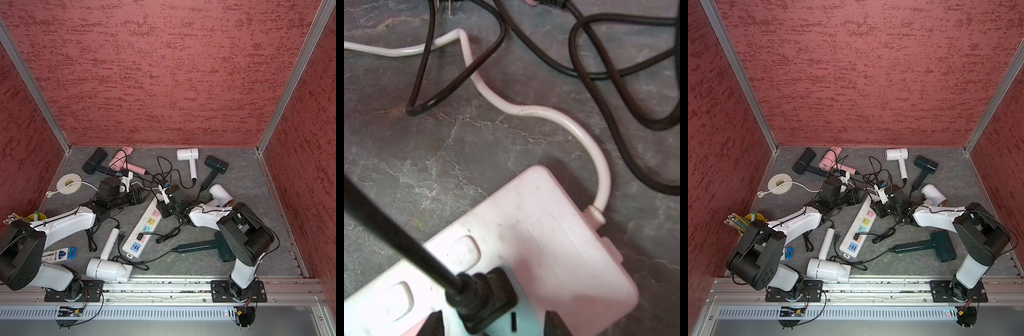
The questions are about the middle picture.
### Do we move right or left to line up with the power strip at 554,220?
right

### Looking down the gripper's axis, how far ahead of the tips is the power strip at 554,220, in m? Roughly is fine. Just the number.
0.04

